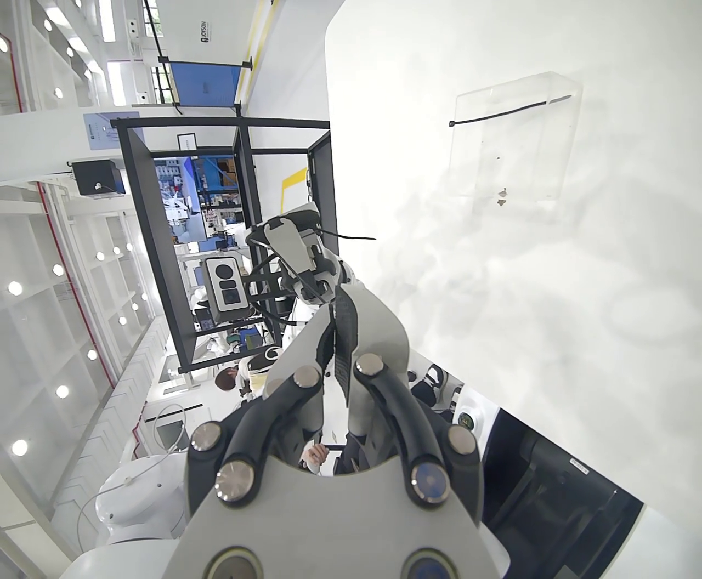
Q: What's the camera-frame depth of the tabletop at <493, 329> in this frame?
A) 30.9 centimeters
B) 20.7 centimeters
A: A) 30.9 centimeters
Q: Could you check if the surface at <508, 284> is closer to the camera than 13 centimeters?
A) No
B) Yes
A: A) No
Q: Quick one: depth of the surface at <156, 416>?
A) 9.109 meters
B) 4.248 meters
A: B) 4.248 meters
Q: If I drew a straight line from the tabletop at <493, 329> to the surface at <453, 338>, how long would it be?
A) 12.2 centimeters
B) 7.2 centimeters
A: B) 7.2 centimeters
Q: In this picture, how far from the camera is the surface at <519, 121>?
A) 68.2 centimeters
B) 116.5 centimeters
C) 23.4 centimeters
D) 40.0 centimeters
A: C) 23.4 centimeters
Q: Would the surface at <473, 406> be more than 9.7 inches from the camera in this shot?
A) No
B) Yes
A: B) Yes
